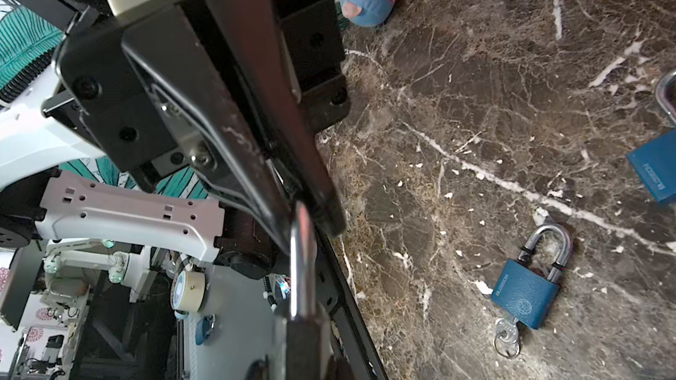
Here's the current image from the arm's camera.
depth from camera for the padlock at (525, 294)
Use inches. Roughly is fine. ~11 in
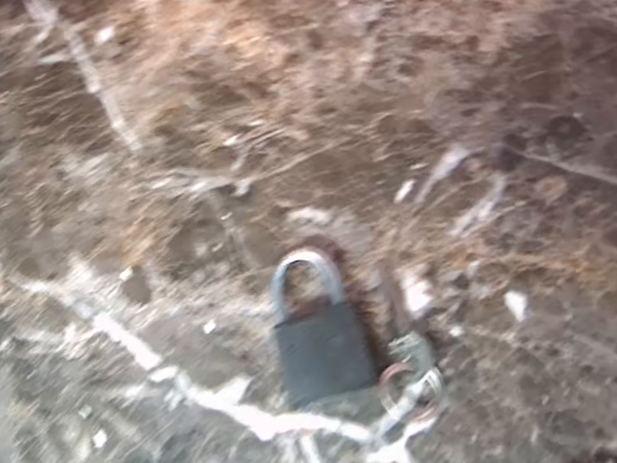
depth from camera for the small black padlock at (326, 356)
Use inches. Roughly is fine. ~8 in
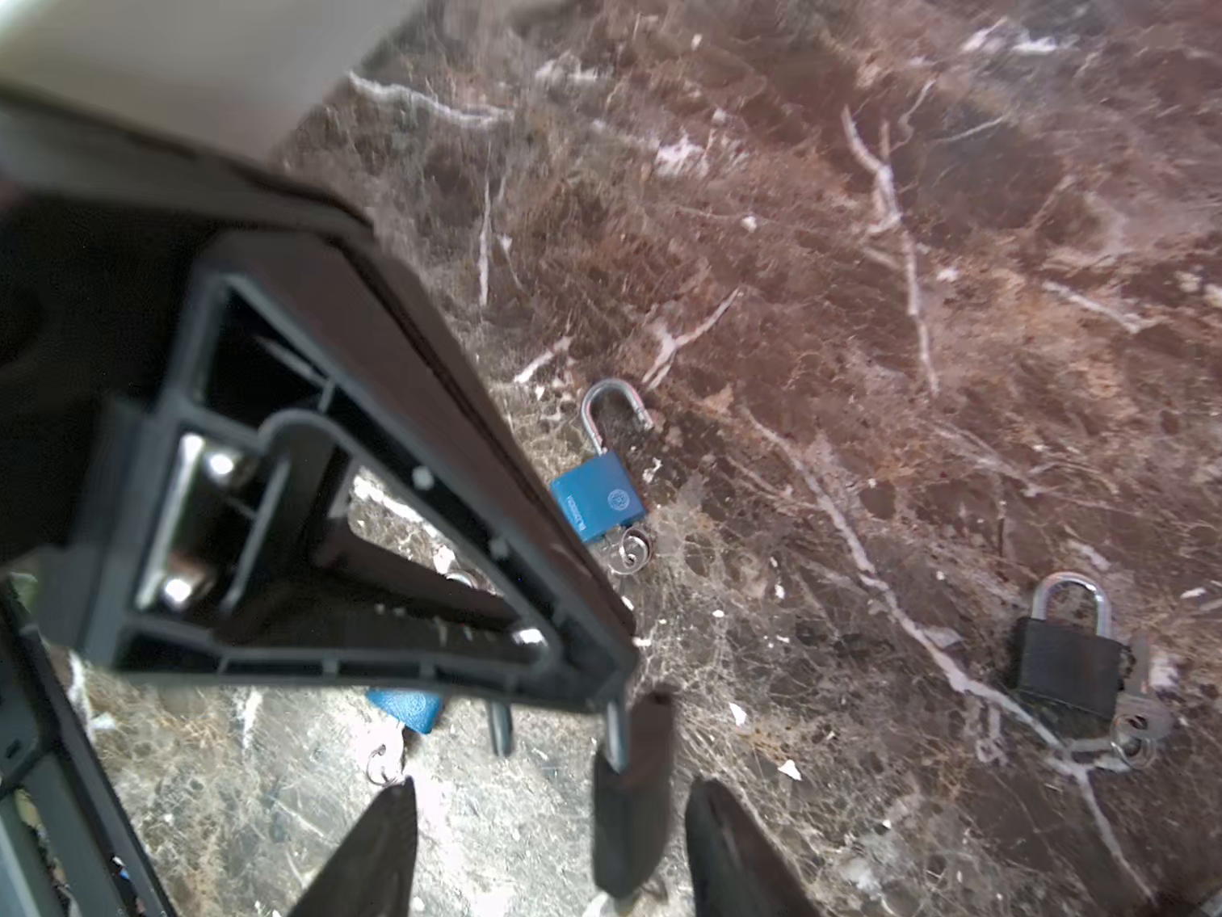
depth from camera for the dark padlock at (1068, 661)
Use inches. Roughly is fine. ~8 in
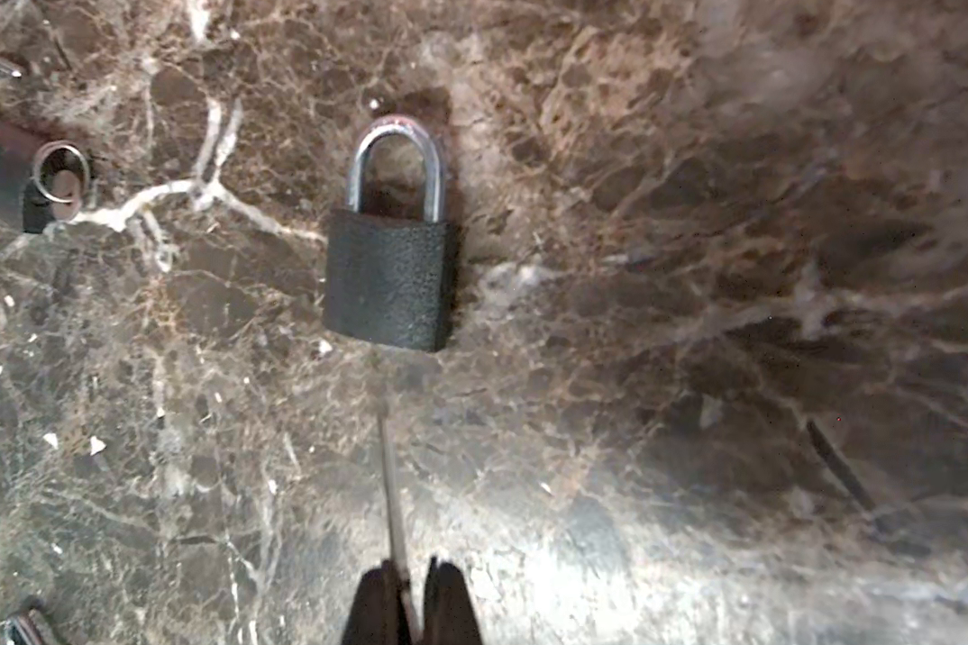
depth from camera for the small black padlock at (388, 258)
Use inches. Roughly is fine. ~5 in
